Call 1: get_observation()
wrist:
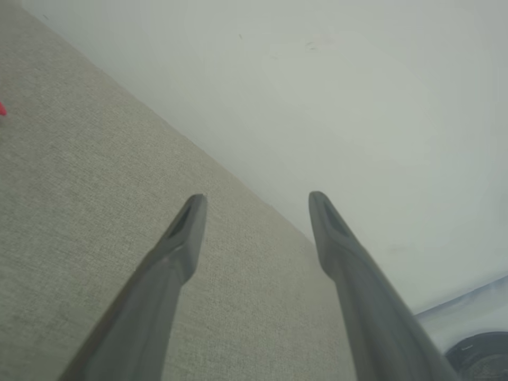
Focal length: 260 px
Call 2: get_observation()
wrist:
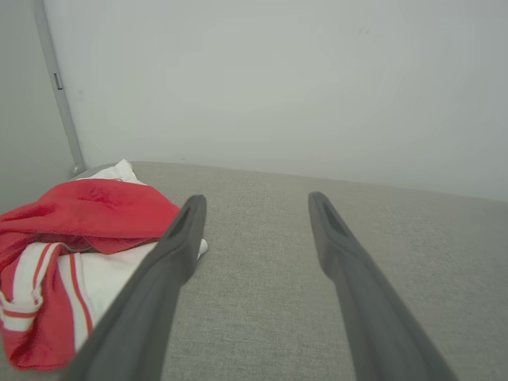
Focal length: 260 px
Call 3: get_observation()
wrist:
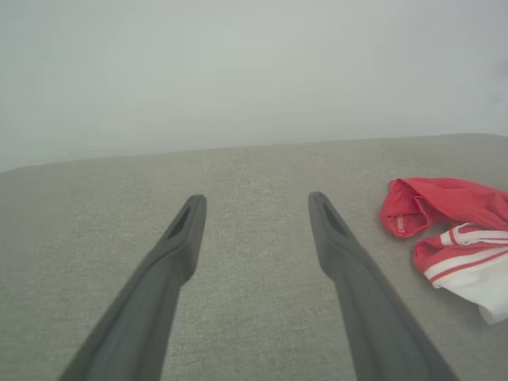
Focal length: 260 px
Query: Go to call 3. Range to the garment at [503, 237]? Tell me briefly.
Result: About 226 mm.
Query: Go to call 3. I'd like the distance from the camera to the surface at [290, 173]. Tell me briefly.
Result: 384 mm.
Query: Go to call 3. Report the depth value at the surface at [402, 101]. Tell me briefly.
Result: The depth is 641 mm.
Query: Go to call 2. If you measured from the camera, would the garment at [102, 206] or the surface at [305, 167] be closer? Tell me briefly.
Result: The garment at [102, 206] is the nearer one.
